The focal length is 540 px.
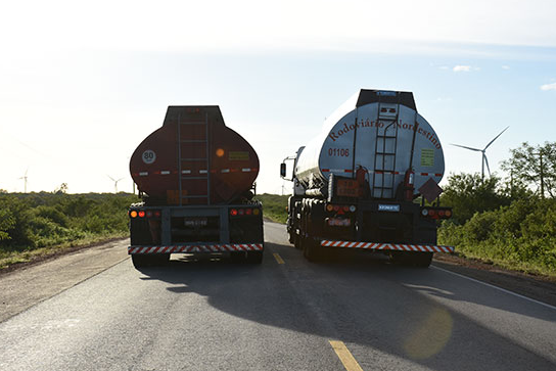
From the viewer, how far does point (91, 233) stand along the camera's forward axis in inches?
1104

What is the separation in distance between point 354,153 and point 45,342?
8.53 metres

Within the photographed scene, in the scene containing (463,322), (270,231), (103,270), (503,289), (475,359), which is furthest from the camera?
(270,231)

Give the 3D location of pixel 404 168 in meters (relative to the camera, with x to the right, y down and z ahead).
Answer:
(3.00, -0.41, 12.76)

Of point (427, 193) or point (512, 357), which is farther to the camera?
point (427, 193)

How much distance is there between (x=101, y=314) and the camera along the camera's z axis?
7283mm

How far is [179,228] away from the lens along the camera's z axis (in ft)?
41.3

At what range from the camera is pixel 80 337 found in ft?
19.9

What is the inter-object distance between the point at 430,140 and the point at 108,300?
8195 mm

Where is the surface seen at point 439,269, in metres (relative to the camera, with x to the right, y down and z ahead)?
(3.98, 2.06, 13.17)

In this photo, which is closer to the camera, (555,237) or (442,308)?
(442,308)

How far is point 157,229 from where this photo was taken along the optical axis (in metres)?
12.4

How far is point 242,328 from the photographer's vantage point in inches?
254

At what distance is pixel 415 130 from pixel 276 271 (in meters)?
4.70

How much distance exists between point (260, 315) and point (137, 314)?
166cm

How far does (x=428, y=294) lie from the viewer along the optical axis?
29.7 ft

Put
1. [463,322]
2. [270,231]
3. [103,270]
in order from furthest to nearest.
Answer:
[270,231], [103,270], [463,322]

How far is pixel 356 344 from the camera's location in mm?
5694

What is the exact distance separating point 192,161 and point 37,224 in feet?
52.5

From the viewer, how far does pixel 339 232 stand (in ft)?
41.6

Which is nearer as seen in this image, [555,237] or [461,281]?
[461,281]

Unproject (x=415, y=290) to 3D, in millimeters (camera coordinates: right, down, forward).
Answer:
(2422, 1855, 9445)

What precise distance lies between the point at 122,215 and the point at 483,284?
31.7 meters
